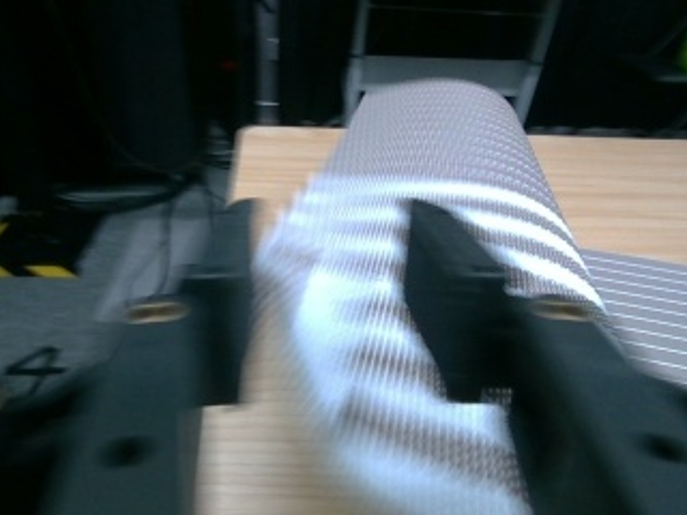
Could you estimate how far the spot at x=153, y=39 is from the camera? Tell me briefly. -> About 43.9 inches from the camera.
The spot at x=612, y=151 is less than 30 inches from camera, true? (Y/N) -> Y.
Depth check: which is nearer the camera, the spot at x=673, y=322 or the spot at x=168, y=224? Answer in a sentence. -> It's the spot at x=673, y=322.
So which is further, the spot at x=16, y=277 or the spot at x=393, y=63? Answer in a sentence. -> I'd go with the spot at x=393, y=63.
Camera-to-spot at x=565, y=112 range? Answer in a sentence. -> I'd say 64.8 inches.
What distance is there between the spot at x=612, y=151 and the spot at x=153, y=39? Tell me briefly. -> 41.0 inches or so.
